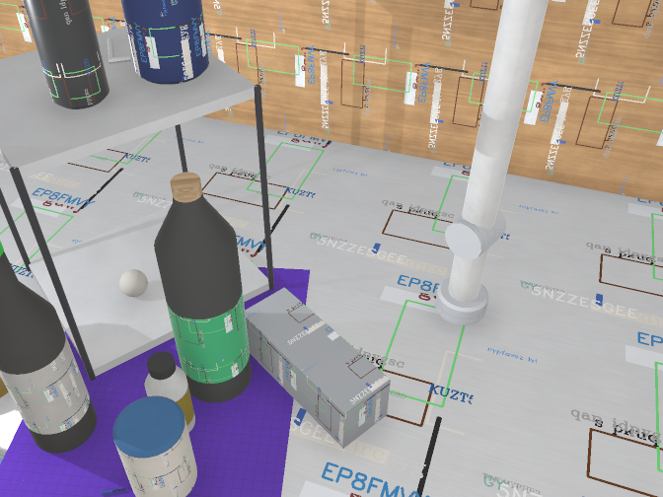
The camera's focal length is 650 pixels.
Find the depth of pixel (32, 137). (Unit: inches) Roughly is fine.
About 26 inches
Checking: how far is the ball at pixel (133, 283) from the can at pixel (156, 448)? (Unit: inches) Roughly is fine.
About 13 inches
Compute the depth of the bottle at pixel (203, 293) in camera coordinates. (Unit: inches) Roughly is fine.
About 27 inches
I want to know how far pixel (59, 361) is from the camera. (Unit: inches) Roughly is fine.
About 27 inches
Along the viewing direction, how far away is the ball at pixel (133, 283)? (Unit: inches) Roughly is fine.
About 36 inches
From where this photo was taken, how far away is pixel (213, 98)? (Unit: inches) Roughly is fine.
About 29 inches
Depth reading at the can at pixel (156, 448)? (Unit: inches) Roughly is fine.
About 25 inches
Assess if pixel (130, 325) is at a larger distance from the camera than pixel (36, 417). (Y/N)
Y
